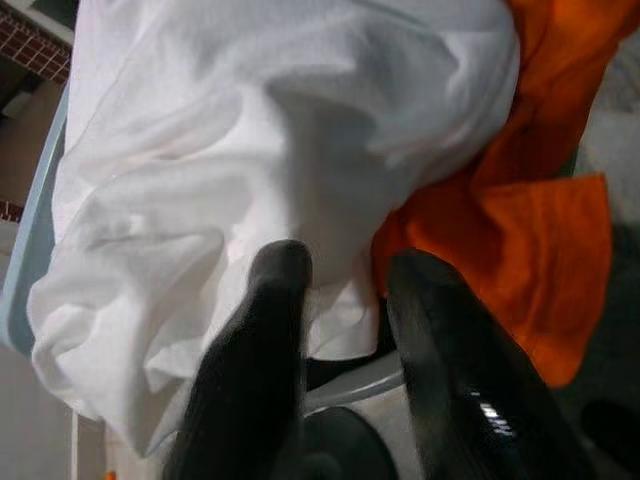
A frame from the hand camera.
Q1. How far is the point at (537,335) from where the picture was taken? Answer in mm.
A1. 136 mm

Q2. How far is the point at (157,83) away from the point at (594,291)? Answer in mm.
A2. 169 mm

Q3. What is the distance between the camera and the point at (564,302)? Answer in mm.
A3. 134 mm

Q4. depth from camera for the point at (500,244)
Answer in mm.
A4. 151 mm

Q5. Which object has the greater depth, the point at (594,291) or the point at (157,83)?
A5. the point at (157,83)

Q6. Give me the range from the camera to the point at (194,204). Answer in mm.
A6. 144 mm

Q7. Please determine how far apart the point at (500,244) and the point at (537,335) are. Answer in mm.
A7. 35 mm

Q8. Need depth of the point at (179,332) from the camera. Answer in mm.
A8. 152 mm

